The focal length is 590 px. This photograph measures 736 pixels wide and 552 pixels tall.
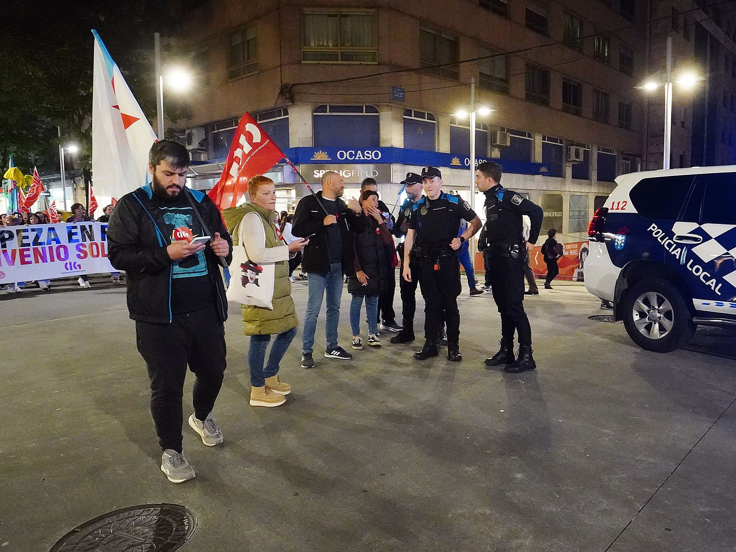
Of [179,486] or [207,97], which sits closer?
[179,486]

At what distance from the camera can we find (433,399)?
5.00 metres

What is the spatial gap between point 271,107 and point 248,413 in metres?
20.9

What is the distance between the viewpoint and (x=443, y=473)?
3576 mm

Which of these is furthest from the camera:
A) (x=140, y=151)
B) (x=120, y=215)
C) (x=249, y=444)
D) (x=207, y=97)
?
(x=207, y=97)

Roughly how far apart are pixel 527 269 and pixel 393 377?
5.89m

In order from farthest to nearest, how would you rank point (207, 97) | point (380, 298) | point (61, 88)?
1. point (207, 97)
2. point (61, 88)
3. point (380, 298)

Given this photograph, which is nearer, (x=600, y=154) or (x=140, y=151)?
(x=140, y=151)

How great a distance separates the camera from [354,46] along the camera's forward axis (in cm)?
2340

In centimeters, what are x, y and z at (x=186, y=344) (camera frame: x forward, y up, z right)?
(361, -41, -110)

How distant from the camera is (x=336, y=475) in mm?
3590

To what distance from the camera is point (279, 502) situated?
328cm

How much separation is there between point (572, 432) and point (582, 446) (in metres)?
0.27

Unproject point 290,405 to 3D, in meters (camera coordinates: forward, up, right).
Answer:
(4.96, -1.09, -0.65)

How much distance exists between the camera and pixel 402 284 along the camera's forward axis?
7262mm

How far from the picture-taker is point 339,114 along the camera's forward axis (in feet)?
77.8

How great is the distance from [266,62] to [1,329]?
1772 cm

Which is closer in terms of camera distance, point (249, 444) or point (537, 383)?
point (249, 444)

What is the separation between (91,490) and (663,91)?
41.9 metres

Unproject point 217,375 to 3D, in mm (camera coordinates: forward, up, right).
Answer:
(3864, -650, -978)

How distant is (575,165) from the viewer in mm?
33179

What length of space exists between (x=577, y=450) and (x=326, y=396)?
2183 millimetres

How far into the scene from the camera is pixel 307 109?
23347mm
